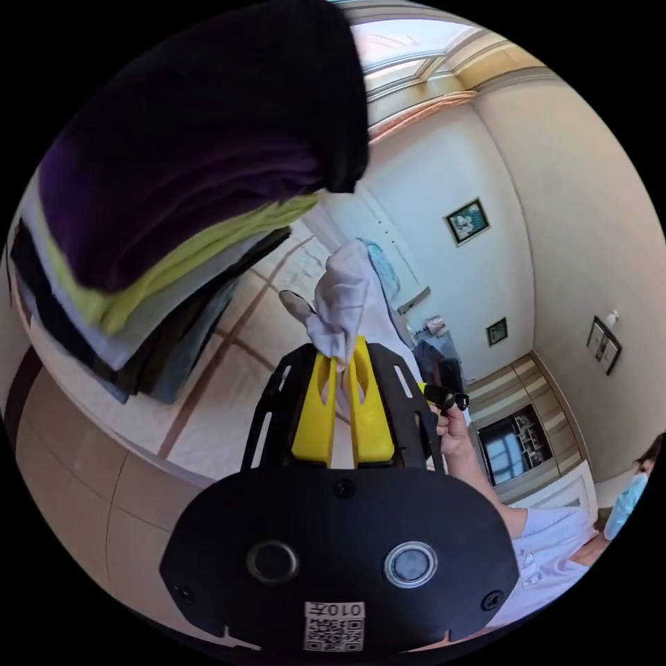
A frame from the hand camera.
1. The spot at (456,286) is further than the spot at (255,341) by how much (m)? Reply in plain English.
The depth of the spot at (456,286) exceeds that of the spot at (255,341) by 1.92 metres.
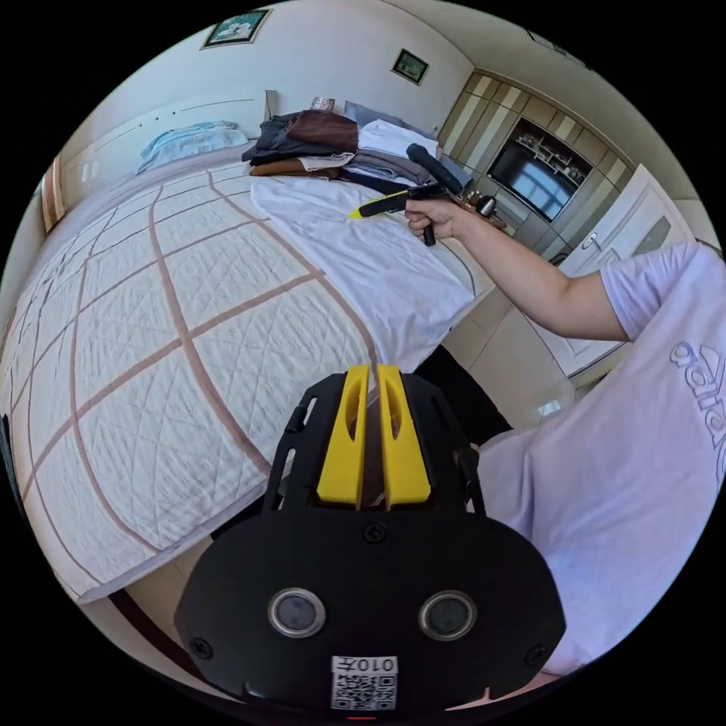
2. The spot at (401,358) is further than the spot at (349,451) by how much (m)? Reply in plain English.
The depth of the spot at (401,358) exceeds that of the spot at (349,451) by 0.25 metres.
